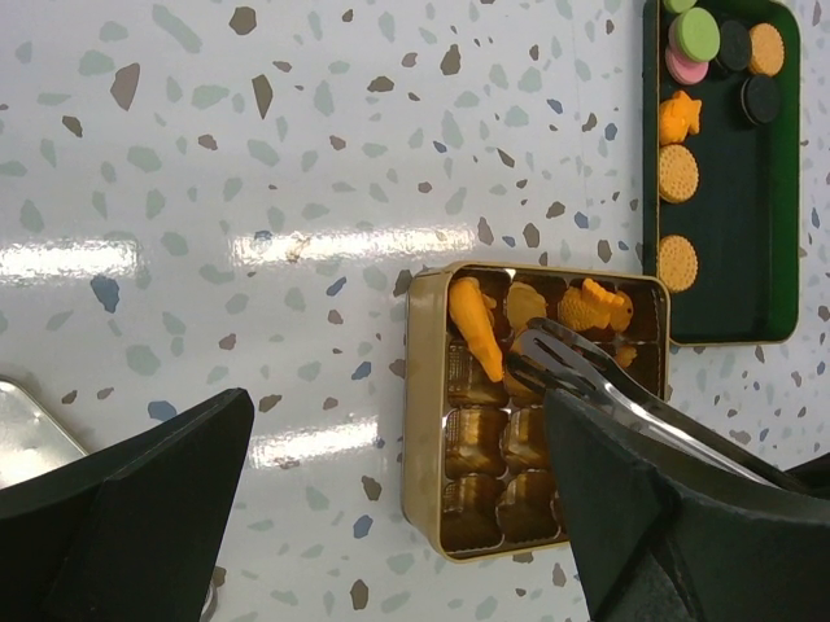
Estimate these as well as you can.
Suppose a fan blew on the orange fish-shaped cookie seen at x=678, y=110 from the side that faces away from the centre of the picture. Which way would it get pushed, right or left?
left

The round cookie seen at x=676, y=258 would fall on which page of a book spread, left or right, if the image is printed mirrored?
left

